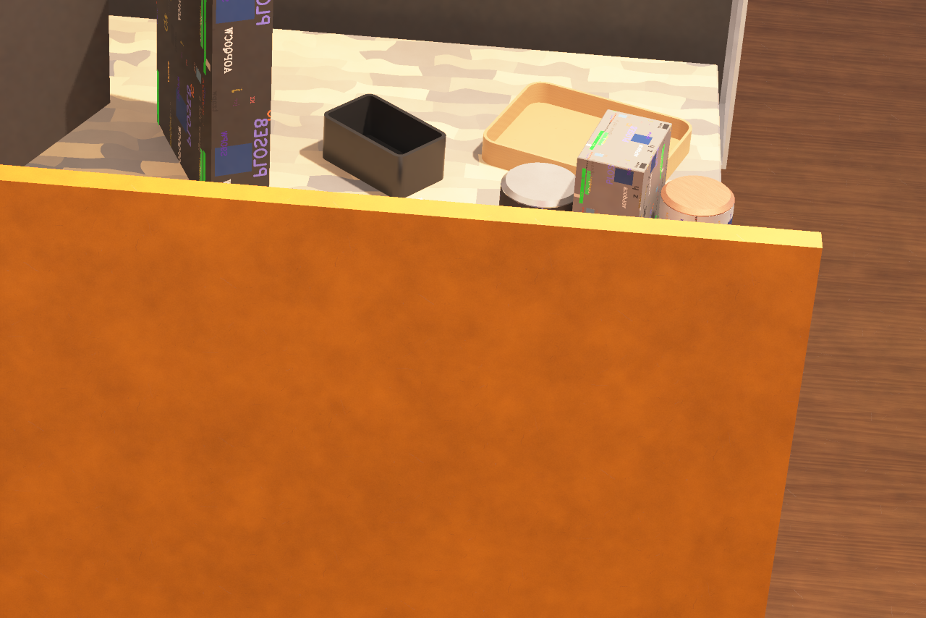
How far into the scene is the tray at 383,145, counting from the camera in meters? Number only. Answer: 2.69
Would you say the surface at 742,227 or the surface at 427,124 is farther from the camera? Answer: surface at 427,124
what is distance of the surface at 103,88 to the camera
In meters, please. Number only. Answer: 2.56
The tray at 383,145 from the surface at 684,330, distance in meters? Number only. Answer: 0.87
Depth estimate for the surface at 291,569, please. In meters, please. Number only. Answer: 2.01
